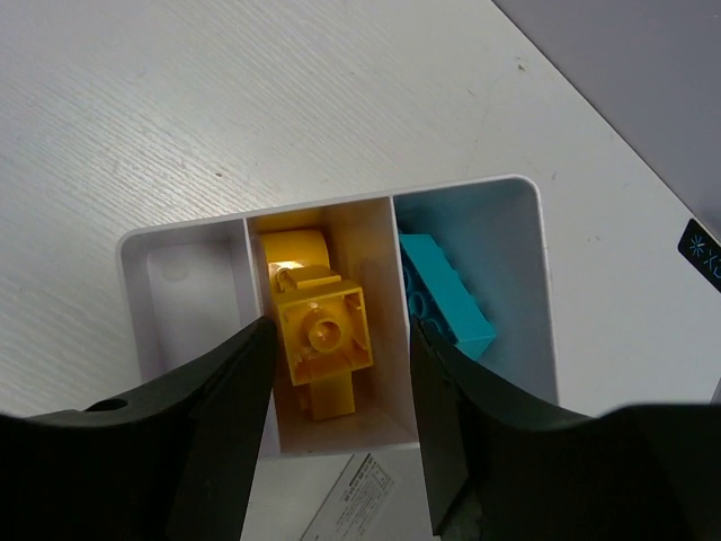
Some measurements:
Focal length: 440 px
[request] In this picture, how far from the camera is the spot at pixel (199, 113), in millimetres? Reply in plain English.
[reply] Along the camera's viewing axis, the spot at pixel (199, 113) is 242 mm out.
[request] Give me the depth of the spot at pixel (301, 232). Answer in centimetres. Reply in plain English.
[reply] In this image, the depth of the spot at pixel (301, 232) is roughly 23.3 cm.
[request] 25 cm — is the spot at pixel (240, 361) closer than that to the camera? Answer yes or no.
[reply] yes
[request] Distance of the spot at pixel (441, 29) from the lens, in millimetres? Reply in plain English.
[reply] The estimated depth of the spot at pixel (441, 29) from the camera is 292 mm.
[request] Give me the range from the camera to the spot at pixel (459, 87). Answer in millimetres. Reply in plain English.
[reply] The depth of the spot at pixel (459, 87) is 297 mm.
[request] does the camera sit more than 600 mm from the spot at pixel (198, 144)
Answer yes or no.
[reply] no
